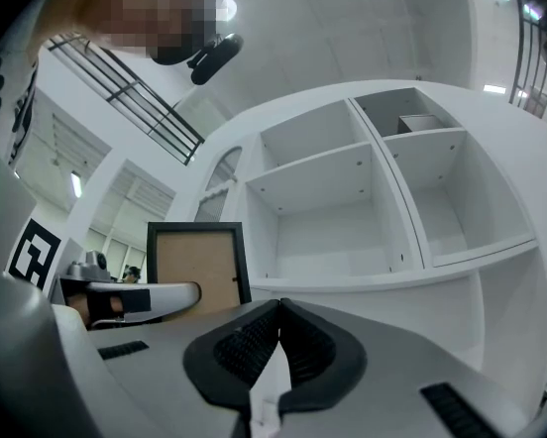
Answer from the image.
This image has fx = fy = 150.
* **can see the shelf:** yes
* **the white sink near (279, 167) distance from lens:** no white sink in view
